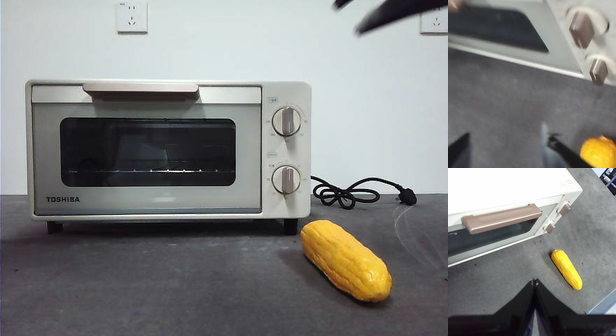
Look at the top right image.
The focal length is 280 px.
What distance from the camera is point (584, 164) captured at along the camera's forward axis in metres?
0.101

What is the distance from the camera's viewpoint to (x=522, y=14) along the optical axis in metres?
0.274

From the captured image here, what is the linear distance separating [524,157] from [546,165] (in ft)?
0.816

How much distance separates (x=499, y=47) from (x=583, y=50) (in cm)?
13.6

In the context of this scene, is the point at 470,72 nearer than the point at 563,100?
No

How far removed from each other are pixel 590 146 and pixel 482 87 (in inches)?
7.92

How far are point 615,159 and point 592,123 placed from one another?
0.058 m

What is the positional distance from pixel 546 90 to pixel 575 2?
19.1cm

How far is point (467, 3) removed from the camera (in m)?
0.296

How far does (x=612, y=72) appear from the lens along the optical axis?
304mm

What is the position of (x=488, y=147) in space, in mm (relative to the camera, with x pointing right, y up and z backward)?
(-61, -90, -388)

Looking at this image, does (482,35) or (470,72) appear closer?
(482,35)

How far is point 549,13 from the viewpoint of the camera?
0.253m

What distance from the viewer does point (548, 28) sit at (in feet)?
0.918

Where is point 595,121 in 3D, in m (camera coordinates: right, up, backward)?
(0.079, -0.047, -0.353)

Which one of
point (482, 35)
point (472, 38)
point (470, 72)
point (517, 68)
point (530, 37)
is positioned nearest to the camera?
point (530, 37)

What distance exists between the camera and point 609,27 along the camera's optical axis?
23.3cm

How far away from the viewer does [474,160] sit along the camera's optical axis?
1.273 feet

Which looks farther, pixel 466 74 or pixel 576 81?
pixel 466 74

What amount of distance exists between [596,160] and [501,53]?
0.196 metres

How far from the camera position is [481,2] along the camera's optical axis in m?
0.283

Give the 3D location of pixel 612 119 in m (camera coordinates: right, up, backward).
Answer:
(0.097, -0.044, -0.348)

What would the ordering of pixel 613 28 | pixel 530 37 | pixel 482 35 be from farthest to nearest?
pixel 482 35 → pixel 530 37 → pixel 613 28
